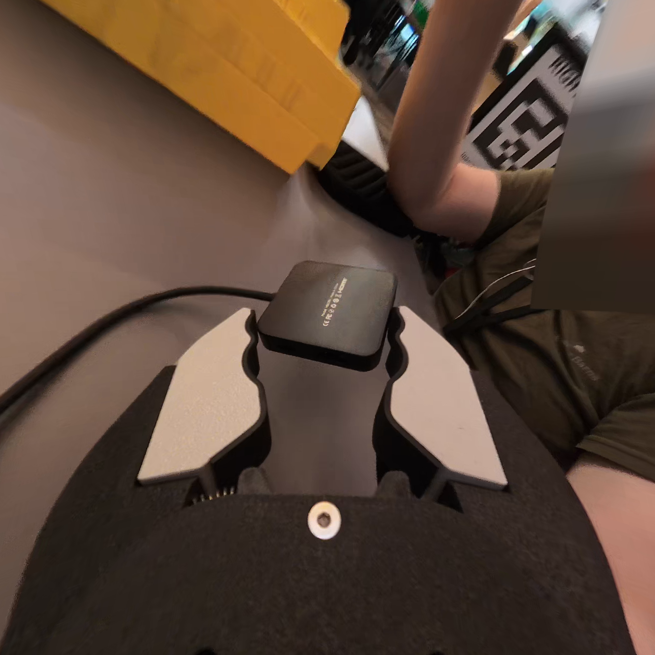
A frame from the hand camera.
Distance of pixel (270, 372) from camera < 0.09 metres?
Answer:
No.
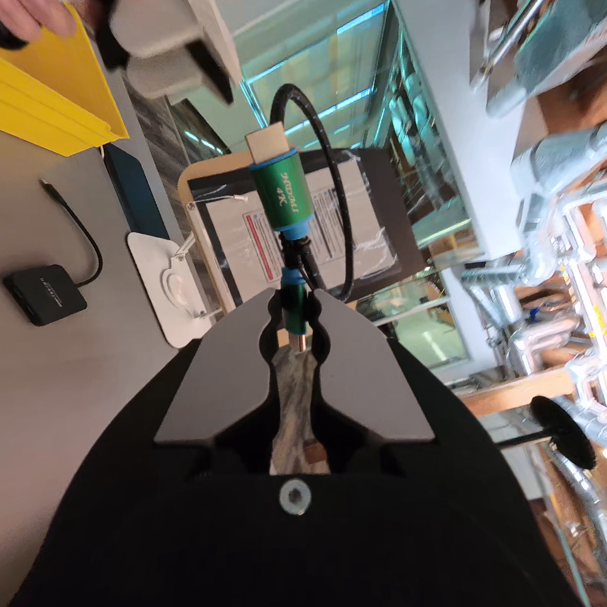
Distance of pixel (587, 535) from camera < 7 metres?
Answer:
Yes.
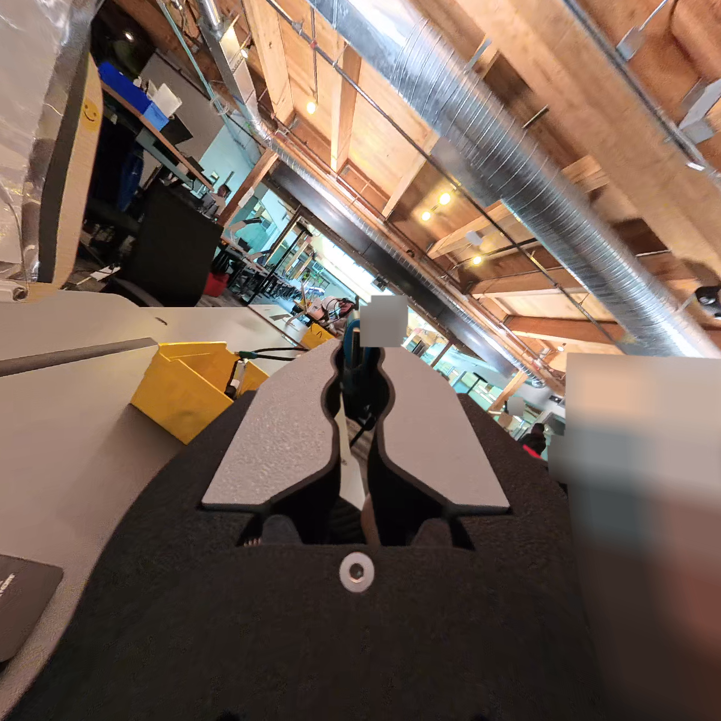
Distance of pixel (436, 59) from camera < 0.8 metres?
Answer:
No.
